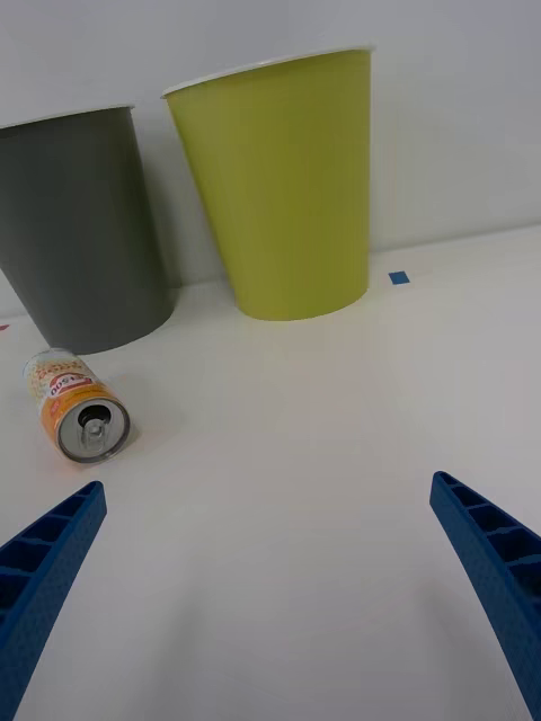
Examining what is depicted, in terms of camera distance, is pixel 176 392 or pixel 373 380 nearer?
pixel 373 380

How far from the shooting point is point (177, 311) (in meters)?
0.556

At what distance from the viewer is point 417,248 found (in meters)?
0.593

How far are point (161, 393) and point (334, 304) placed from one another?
0.201 metres

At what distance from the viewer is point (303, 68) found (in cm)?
34.2

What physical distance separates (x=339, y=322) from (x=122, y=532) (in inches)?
11.02

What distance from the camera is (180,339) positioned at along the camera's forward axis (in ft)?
1.577

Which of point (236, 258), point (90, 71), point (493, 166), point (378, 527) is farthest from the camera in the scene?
point (493, 166)

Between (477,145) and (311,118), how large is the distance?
284 mm

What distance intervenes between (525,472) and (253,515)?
154 millimetres

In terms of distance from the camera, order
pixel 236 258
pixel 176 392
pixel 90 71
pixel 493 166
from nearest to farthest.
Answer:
pixel 176 392 < pixel 236 258 < pixel 90 71 < pixel 493 166

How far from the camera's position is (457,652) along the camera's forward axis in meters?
0.174

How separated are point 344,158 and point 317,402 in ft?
0.742

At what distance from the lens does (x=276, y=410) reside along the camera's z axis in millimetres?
338

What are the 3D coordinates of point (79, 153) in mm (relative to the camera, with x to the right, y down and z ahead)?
(-171, -188, 395)

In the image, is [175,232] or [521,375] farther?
[175,232]

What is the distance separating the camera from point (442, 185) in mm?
561

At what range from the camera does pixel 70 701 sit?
18.6 centimetres

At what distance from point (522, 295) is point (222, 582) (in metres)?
0.377

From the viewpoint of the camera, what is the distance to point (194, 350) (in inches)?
17.80

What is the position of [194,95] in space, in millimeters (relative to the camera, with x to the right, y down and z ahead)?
(-62, -221, 364)

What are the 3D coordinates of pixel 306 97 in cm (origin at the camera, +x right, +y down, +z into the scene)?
(3.0, -21.4, 35.5)

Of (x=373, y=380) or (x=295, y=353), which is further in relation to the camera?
(x=295, y=353)
